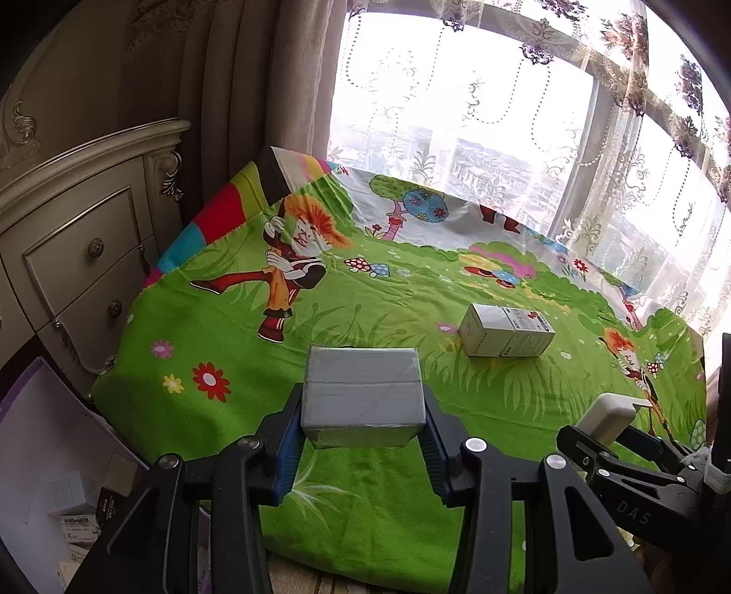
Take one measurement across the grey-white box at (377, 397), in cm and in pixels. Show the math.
Physical size ≈ 4.3 cm
Edge pixels: (302, 397), (424, 397)
Size in the image = 424 - 302 = 122 px
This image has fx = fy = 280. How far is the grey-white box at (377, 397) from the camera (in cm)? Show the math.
Depth = focal length * physical size / size in the image = 280 * 4.3 / 122 = 9.9 cm
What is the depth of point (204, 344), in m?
0.211
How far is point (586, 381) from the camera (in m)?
0.271
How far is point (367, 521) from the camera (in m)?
0.146
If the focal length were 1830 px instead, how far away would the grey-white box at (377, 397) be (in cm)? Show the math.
Depth = focal length * physical size / size in the image = 1830 * 4.3 / 122 = 64.5 cm
